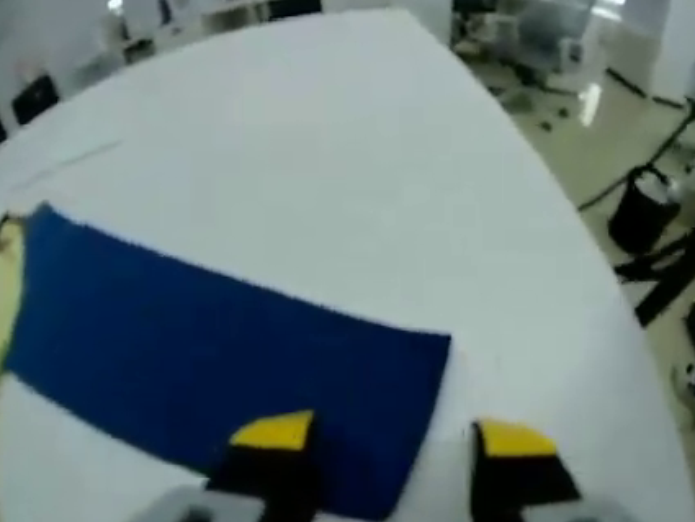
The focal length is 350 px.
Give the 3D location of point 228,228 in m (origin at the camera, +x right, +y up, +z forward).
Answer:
(-0.079, 0.021, 0.216)

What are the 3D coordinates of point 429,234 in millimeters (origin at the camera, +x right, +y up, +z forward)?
(46, 15, 191)

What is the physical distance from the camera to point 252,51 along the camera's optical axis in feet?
1.776

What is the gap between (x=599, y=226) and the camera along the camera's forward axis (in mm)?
1140

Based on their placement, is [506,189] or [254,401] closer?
[254,401]

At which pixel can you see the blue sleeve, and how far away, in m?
[218,336], 0.163 m

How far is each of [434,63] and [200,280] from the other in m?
0.392

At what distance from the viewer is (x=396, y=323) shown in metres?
0.158

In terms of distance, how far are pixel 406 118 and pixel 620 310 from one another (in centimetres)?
23.2

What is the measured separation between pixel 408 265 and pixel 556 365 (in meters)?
0.092

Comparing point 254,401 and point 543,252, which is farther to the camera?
point 543,252

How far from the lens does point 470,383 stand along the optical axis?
5.26 inches

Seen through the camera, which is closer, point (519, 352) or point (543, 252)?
point (519, 352)

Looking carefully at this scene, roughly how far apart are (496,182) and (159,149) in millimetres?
328

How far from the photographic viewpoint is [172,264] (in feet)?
0.657

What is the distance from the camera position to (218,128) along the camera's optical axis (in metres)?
0.322

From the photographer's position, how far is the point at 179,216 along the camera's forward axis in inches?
9.15

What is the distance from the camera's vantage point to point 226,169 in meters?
0.264
